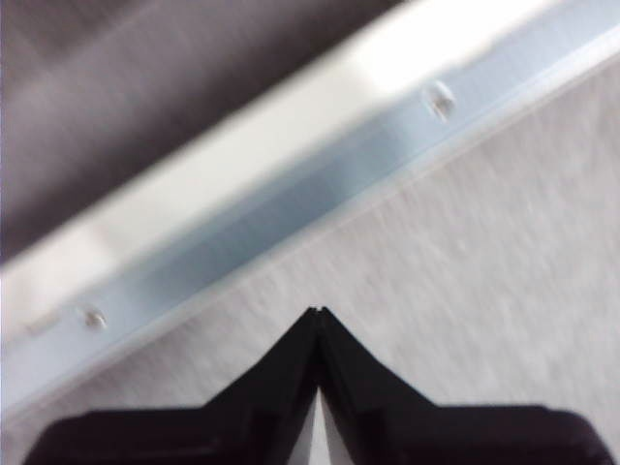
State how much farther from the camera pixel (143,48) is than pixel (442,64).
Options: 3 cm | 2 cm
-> 3 cm
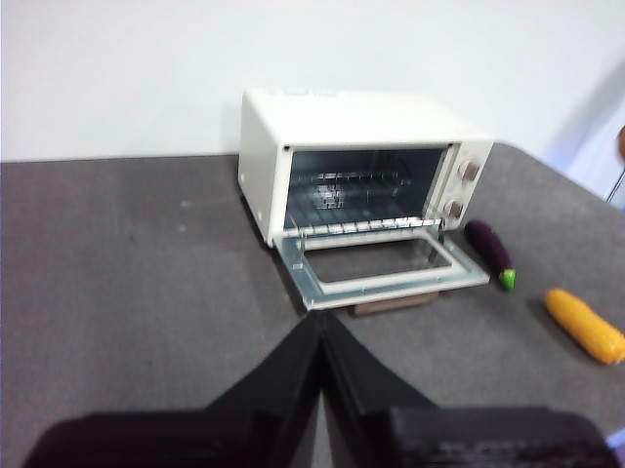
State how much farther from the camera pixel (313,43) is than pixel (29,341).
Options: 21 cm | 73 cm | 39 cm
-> 39 cm
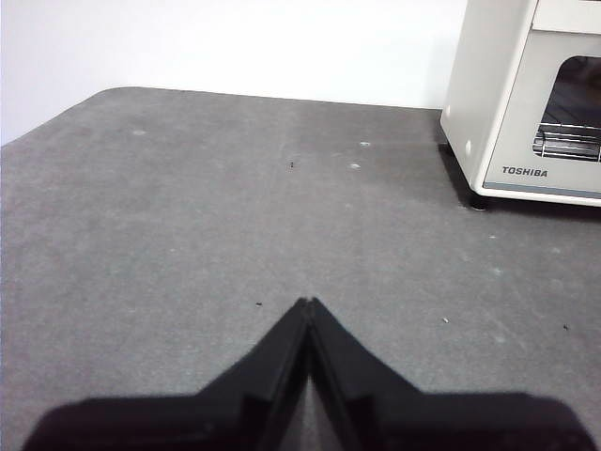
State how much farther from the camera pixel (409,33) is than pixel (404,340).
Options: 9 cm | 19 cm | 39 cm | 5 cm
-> 39 cm
